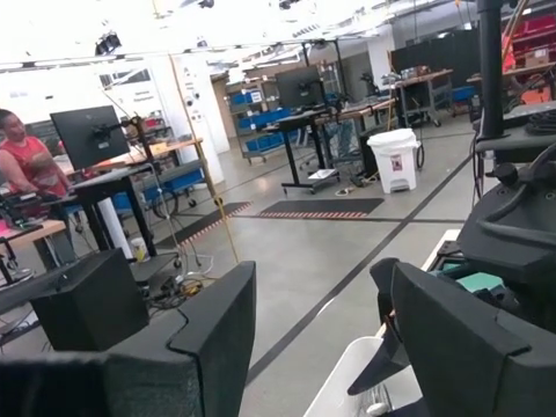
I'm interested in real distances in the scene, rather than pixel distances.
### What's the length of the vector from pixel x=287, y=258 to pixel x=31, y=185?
About 1.89 m.

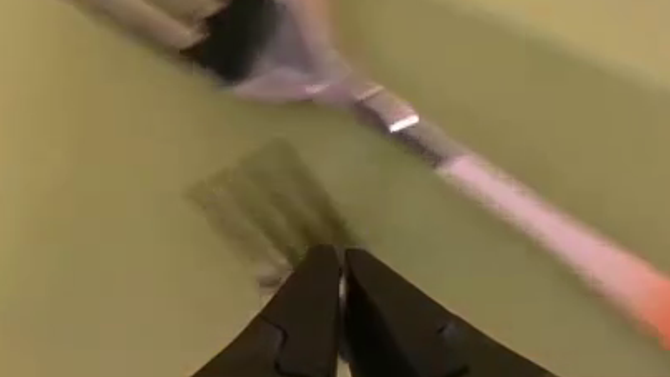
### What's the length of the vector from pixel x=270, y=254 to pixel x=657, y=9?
About 0.09 m.

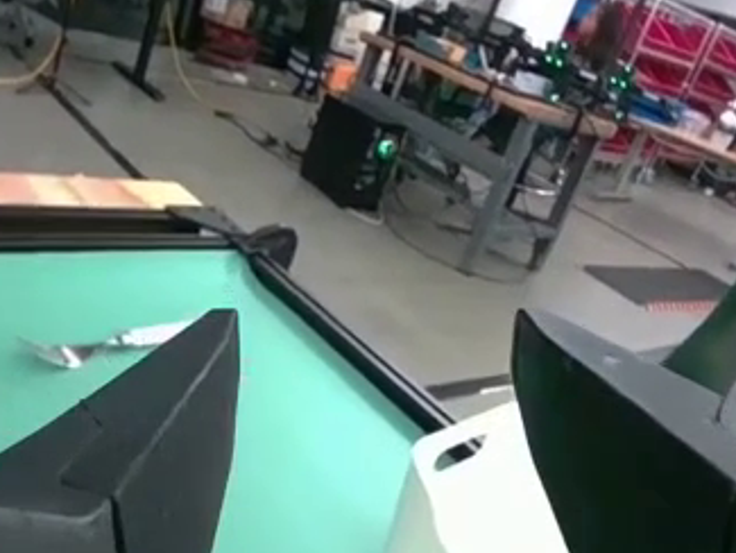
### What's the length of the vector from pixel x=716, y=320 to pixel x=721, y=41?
About 3.28 m.

